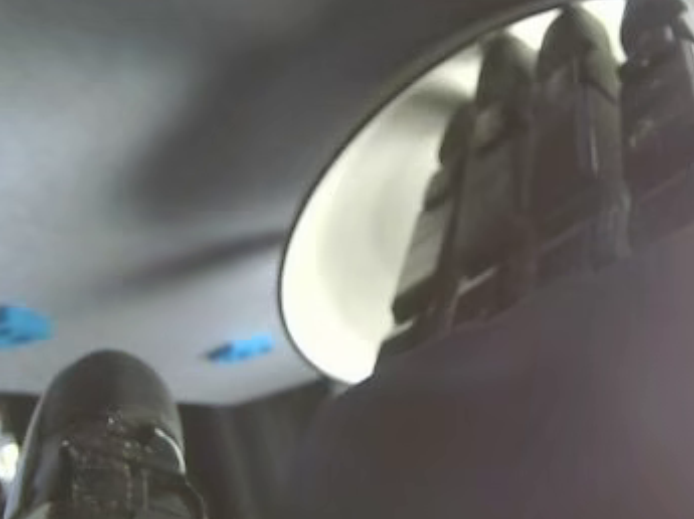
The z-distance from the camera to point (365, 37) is 170 millimeters.
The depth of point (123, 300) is 338 millimeters.
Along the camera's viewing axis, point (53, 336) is 362 millimeters out.
